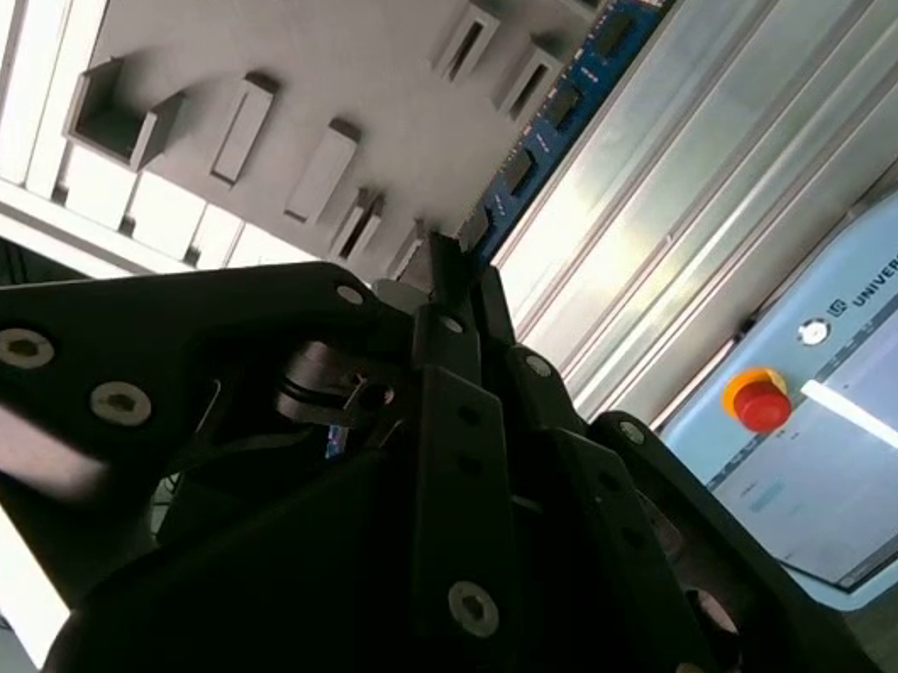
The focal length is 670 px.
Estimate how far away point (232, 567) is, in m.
0.068
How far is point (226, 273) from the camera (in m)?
0.107
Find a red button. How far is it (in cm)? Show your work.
Pixel: (764, 409)
Endpoints: (762, 382), (762, 431)
Size in the image = 431 - 382 = 49 px
Real size ~ 2.9 cm
Distance from the camera = focal length * real size / size in the image = 670 * 2.9 / 49 = 39.7 cm
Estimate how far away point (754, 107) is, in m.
0.343
